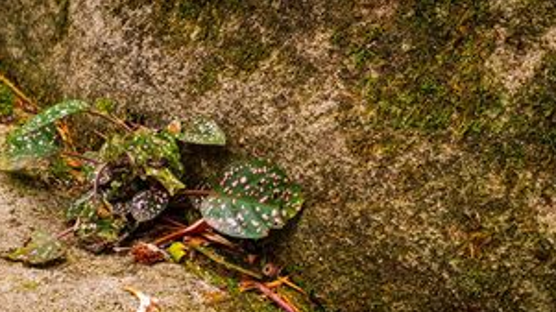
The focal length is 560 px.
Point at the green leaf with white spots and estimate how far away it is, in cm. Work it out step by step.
Pixel: (252, 200)
Opposite edges: (202, 213), (300, 187)
Apparent size = sqrt((300 - 202)^2 + (213 - 187)^2) = 101 px
Real size ≈ 5.3 cm
Distance from the camera = focal length * real size / apparent size = 560 * 5.3 / 101 = 29.4 cm
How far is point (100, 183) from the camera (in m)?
0.326
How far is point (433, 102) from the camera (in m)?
0.265
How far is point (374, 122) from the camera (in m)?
0.275
